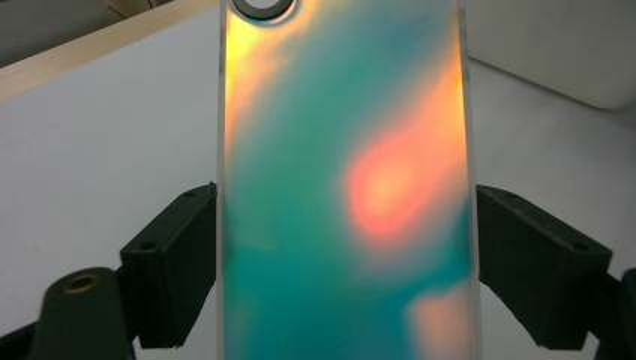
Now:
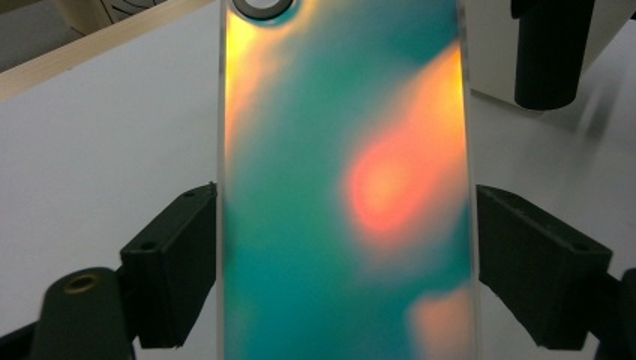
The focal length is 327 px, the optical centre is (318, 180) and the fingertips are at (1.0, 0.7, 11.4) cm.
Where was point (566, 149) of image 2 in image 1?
[631, 148]
